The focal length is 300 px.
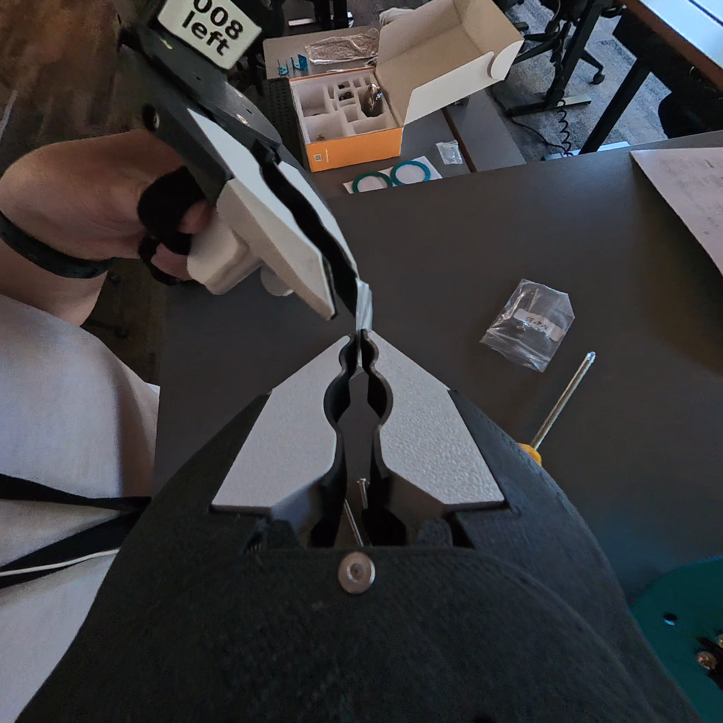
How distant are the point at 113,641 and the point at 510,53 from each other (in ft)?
3.889

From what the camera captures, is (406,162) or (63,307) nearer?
(63,307)

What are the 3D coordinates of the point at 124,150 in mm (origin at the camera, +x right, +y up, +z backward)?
(-119, 106, -152)

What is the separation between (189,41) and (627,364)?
11.84 inches

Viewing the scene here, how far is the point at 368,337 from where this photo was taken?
12.6 cm

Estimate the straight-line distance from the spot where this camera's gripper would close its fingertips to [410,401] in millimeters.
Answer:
68

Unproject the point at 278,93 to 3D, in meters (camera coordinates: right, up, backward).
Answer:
(-0.292, 0.938, -1.063)

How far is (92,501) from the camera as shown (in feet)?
0.526

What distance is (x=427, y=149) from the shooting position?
962 mm

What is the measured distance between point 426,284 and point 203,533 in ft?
0.637

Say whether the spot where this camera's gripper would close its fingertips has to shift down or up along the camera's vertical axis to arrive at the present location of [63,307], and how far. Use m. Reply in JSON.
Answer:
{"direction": "up", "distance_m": 0.027}

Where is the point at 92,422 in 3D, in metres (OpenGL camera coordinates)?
(-0.161, -0.037, -0.181)

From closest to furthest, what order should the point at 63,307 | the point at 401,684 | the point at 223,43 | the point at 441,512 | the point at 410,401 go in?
the point at 401,684, the point at 441,512, the point at 410,401, the point at 223,43, the point at 63,307

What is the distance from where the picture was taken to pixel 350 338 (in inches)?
4.95

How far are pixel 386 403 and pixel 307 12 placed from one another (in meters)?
4.130

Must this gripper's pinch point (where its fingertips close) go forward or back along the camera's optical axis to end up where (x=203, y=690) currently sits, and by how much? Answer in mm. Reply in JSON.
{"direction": "back", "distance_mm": 114}

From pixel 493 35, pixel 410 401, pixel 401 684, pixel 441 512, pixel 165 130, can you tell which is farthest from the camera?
pixel 493 35

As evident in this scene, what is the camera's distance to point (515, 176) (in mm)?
251

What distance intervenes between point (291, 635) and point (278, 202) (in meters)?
0.143

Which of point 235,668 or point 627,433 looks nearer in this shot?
point 235,668

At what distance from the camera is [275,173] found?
16.0 centimetres

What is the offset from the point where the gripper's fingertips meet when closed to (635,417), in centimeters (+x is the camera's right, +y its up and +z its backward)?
(15.9, -4.5, -2.1)

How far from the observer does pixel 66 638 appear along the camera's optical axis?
14.1 cm

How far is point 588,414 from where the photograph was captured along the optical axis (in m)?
0.176

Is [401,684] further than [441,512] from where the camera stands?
No

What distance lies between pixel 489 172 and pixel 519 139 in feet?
7.753

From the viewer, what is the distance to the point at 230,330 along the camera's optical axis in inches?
8.19
